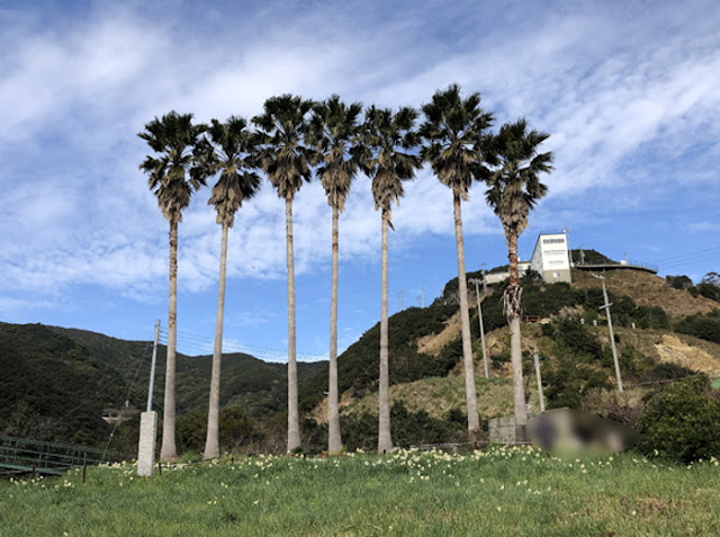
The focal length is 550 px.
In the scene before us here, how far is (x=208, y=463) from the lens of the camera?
71.6ft

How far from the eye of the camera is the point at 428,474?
13086 millimetres

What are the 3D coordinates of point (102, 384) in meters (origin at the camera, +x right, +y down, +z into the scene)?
(-37.28, 16.80, 79.25)

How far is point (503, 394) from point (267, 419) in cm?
3034

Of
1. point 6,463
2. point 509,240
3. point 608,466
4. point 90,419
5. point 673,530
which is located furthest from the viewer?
point 90,419

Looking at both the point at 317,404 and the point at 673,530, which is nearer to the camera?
the point at 673,530

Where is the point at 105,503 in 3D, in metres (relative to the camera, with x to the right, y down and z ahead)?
(-5.55, 5.12, 11.91)

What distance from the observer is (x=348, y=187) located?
31641 mm

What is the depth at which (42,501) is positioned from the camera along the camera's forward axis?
13141 mm

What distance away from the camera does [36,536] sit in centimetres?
890

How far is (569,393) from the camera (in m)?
48.7

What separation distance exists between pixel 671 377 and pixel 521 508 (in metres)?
62.7

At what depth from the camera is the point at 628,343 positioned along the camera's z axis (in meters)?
72.8

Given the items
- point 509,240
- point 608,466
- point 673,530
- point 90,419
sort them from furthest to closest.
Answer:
1. point 90,419
2. point 509,240
3. point 608,466
4. point 673,530

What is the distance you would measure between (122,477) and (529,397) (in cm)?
4393

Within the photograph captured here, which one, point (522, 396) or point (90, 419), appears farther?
point (90, 419)

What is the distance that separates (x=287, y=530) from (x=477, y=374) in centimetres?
6707

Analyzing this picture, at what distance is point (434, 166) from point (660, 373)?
4686 cm

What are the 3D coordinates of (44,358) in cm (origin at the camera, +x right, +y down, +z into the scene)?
(-4454, 1270, 7712)

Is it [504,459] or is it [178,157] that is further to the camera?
[178,157]

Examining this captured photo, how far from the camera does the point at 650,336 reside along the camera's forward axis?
75688 mm

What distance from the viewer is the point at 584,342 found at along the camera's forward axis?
2763 inches

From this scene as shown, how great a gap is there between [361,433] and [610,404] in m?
27.8
